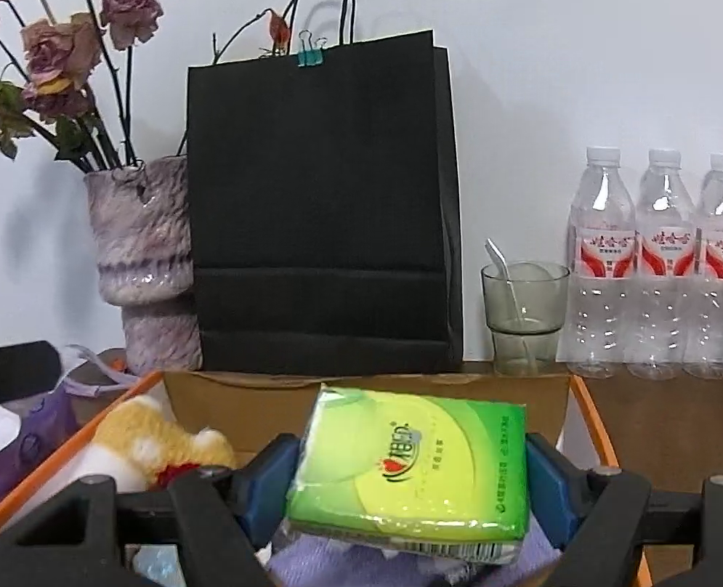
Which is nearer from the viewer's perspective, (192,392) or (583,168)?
(192,392)

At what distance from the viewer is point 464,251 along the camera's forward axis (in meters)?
0.559

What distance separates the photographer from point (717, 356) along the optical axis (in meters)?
0.461

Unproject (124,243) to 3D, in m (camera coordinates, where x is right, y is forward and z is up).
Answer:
(-0.248, 0.526, 0.054)

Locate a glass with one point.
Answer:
(522,314)

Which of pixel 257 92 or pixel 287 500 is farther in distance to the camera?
pixel 257 92

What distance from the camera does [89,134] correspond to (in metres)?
0.502

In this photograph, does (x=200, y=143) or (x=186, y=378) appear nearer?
(x=186, y=378)

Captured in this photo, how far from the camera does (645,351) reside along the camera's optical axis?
0.485 metres

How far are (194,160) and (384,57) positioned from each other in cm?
20.6

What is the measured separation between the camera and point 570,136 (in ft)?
1.618

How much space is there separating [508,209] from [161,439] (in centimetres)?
39.3

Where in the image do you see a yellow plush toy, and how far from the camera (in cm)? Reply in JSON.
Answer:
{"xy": [155, 437], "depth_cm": 31.5}

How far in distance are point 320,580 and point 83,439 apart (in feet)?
0.651

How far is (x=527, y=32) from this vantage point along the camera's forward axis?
18.70 inches

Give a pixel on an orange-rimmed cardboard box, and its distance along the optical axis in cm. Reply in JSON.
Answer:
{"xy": [591, 412], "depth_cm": 29.9}

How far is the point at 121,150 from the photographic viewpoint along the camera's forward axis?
1.848 feet

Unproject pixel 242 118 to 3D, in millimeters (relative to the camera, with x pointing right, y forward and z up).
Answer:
(-113, 479, 163)

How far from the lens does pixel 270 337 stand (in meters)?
0.517

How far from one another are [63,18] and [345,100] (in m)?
0.509

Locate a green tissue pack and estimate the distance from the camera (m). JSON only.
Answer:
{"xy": [409, 463], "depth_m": 0.129}
